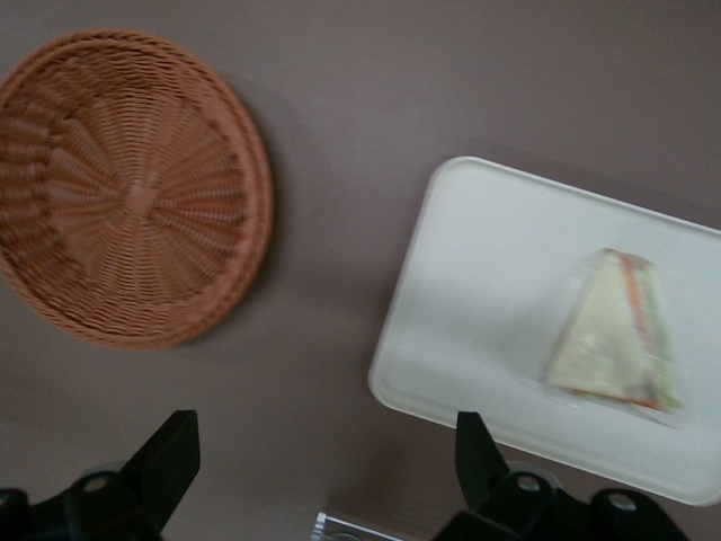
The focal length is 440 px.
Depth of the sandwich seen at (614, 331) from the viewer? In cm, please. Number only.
42.7
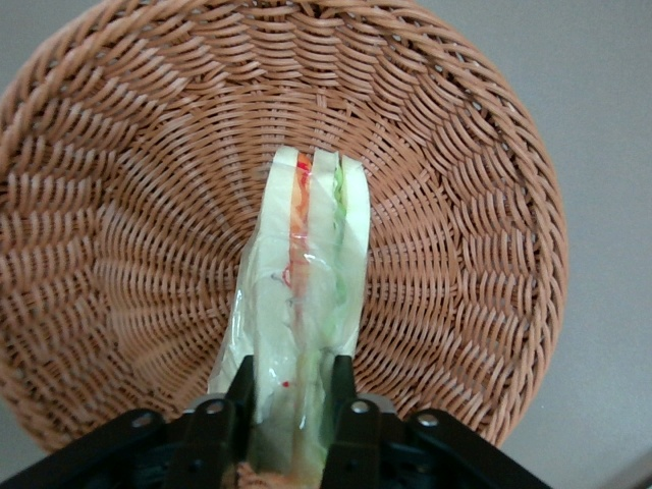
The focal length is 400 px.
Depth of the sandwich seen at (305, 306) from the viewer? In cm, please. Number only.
15.8
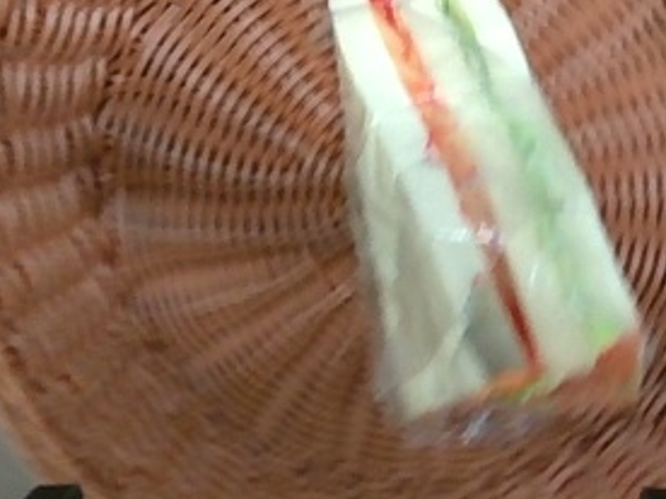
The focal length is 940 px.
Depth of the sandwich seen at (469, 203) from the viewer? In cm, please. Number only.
22.2
